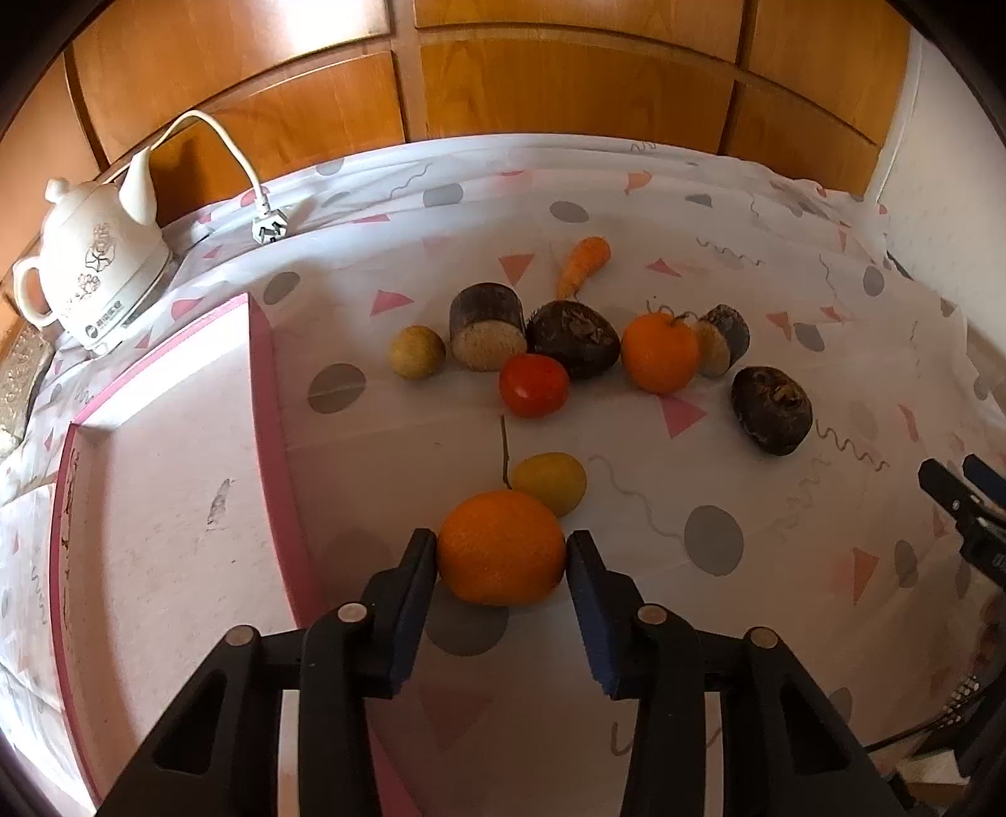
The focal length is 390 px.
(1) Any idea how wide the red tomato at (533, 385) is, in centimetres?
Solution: around 3.0 cm
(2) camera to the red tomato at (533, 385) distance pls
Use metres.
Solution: around 0.153 m
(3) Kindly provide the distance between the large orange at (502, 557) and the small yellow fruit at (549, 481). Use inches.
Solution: around 1.5 in
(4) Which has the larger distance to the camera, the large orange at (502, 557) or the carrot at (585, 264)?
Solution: the carrot
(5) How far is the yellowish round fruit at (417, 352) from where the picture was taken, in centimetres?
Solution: around 16.4 cm
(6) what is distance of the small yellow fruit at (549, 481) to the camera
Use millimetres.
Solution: around 133 mm
